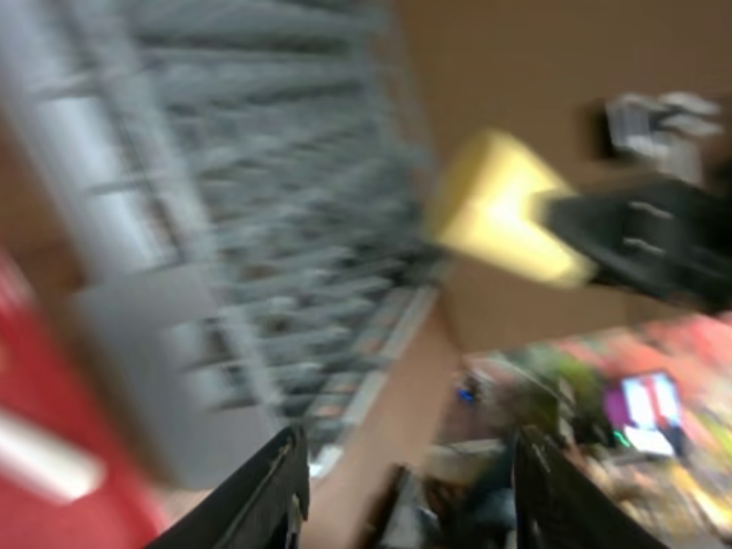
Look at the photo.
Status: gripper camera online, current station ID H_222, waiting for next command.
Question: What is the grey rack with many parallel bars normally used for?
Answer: holding or drying things

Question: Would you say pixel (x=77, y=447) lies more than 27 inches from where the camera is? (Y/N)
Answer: N

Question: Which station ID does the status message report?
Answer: H_222

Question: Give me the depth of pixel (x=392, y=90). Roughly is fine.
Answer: It's roughly 28 inches from the lens.

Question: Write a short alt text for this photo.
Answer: Blurry gripper view of a grey rack and yellow block

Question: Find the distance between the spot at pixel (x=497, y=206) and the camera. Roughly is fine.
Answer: 10 inches, roughly.

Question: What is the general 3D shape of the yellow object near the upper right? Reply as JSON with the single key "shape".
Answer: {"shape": "block"}

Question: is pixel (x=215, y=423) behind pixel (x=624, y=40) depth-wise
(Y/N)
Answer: N

